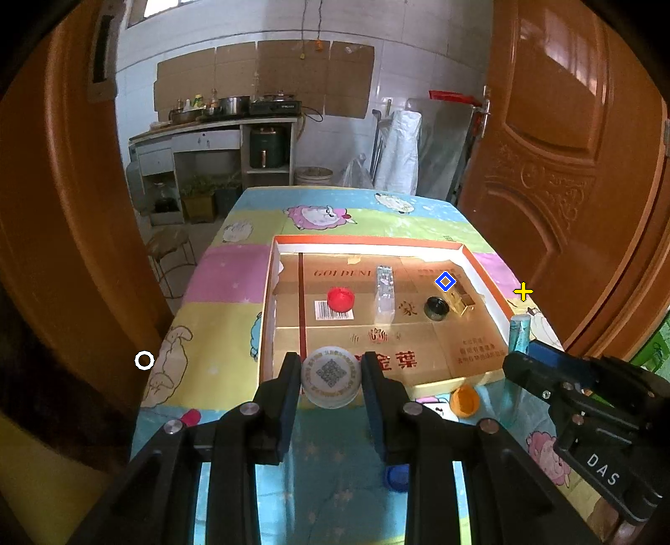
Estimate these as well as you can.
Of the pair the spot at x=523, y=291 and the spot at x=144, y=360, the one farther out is the spot at x=523, y=291.
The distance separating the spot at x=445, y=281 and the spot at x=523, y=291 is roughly 0.189 m.
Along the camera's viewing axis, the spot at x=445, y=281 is 0.320 m out.
